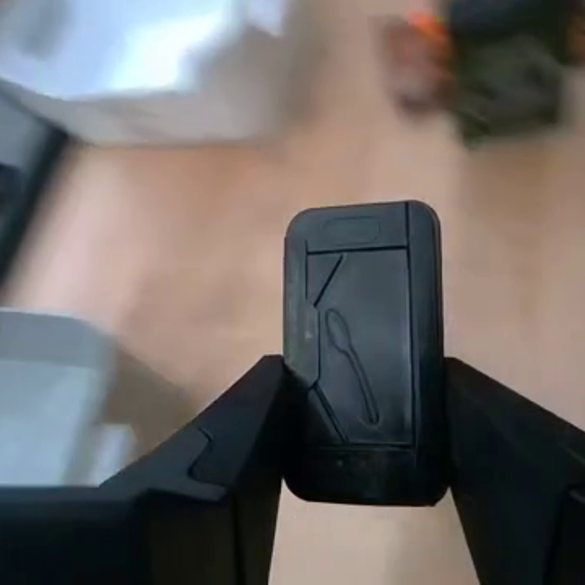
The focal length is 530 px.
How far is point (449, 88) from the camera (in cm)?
25.7
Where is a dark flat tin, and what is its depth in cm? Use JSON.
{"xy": [366, 351], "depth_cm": 9.6}
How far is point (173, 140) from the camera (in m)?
0.367
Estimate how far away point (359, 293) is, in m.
0.099
